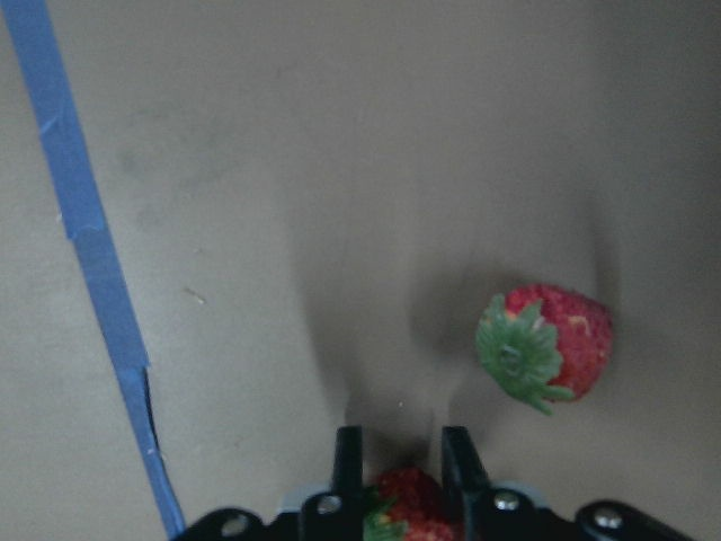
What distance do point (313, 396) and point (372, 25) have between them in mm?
101

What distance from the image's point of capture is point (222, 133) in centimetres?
13.0

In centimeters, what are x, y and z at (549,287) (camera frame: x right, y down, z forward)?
(4.7, 0.4, 13.2)

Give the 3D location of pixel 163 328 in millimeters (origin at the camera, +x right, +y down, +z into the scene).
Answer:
(-54, 15, 144)

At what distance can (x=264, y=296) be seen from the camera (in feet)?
0.469

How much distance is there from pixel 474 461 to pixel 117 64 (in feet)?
0.435

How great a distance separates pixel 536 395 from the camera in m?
0.127

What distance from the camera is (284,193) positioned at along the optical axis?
0.445 feet

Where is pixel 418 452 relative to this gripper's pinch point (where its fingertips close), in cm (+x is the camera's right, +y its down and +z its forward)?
(0.5, -0.2, 0.0)

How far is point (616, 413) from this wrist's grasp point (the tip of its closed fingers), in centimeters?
6.8

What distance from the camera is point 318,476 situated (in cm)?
16.1

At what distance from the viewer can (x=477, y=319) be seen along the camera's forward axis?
0.150 meters

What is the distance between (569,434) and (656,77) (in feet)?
0.347

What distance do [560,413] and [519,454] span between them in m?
0.018

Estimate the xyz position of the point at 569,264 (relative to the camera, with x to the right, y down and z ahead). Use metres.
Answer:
(0.058, -0.002, 0.147)

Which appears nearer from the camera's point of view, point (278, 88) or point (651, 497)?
point (278, 88)

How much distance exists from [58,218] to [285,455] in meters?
0.092

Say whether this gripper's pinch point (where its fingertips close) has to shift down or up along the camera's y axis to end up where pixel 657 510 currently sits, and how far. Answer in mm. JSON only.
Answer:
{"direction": "down", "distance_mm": 22}

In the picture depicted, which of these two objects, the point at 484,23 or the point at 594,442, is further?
the point at 594,442

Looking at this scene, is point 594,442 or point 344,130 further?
point 594,442

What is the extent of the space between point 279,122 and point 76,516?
133mm

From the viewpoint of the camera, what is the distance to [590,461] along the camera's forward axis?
0.547 ft

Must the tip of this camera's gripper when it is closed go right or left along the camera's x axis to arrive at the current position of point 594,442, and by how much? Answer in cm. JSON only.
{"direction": "right", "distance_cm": 6.1}

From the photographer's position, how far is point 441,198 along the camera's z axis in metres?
0.139

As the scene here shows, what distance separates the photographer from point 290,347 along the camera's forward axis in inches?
5.83
